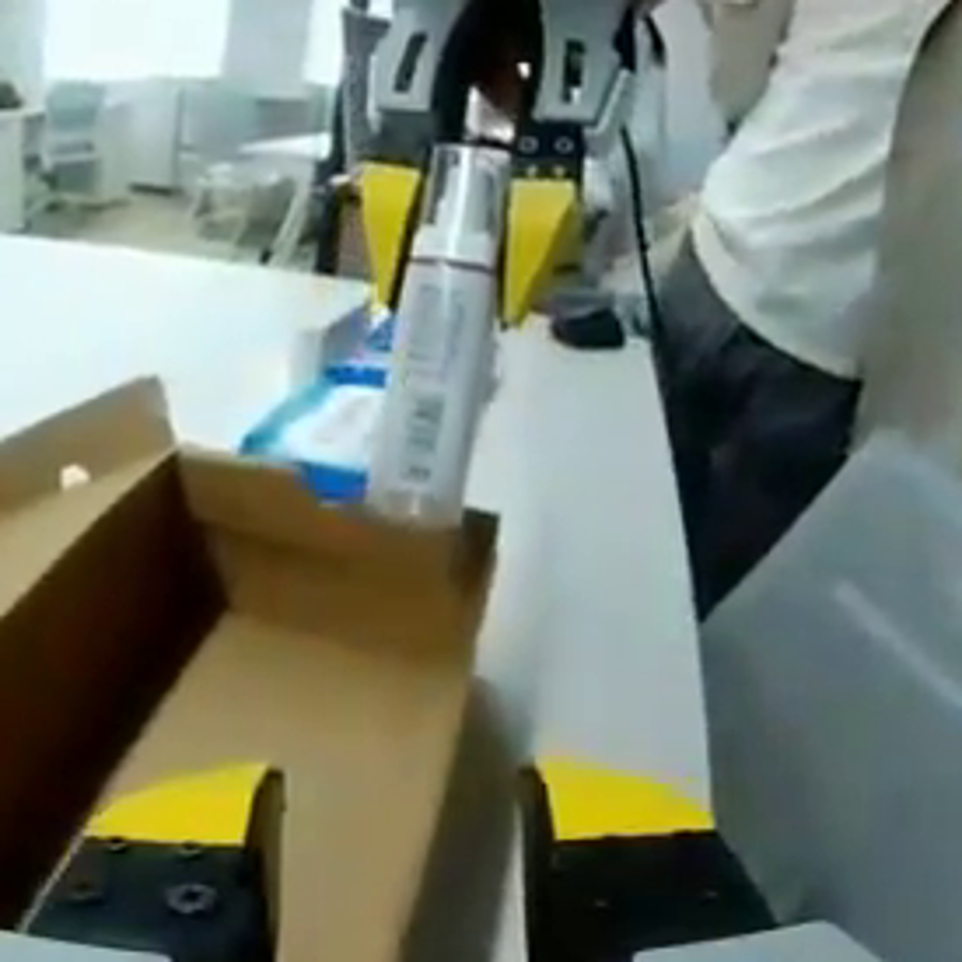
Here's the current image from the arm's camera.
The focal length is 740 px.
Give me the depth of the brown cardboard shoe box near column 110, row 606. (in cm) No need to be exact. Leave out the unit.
29

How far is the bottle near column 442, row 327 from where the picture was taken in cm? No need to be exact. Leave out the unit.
22

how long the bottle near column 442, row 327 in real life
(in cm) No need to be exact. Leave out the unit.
12

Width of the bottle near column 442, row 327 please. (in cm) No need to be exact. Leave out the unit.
3

